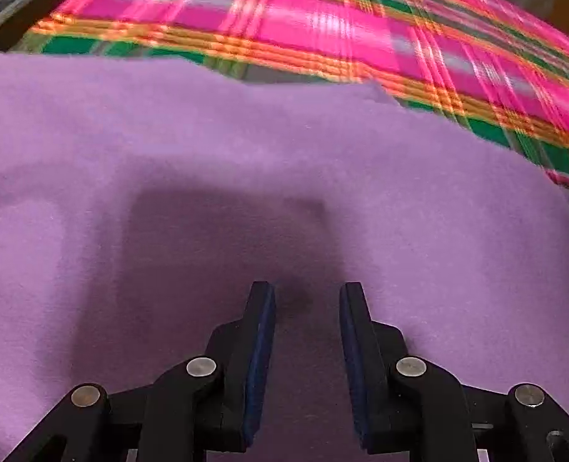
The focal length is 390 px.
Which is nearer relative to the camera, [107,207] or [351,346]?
[351,346]

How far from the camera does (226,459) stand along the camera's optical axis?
0.10 m

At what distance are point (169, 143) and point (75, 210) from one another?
0.157 ft

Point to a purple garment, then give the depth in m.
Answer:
(189, 202), 0.141 m

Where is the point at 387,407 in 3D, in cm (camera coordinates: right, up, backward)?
(2.1, -3.7, -7.3)

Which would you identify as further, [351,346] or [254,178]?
[254,178]

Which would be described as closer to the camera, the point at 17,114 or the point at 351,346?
the point at 351,346

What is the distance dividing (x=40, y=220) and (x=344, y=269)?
116mm

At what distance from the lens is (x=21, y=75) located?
14.5 centimetres

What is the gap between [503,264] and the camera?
0.16 m

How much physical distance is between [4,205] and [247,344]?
11.1 centimetres

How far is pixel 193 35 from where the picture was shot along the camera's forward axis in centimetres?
23.2

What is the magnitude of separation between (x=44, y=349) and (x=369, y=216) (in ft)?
0.43

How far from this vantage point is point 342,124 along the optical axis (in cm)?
17.7

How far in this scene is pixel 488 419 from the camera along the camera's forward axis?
0.215 feet

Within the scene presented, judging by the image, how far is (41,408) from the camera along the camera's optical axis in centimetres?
9.4

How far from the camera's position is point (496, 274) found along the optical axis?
0.511 ft

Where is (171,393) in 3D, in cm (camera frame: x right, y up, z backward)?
(-2.3, -3.3, -7.2)
